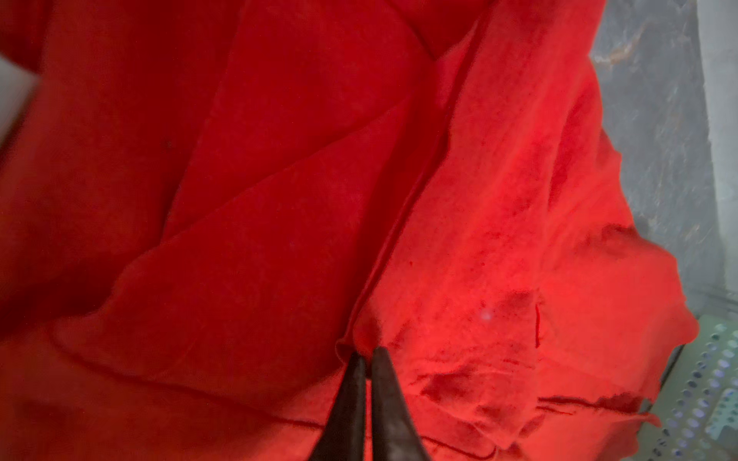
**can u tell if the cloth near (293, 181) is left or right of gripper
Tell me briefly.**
Looks like left.

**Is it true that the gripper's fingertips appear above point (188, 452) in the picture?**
Yes.

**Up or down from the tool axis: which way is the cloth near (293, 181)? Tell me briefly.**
Move up.

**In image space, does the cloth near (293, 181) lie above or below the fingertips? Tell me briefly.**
The cloth near (293, 181) appears above the fingertips in the photo.

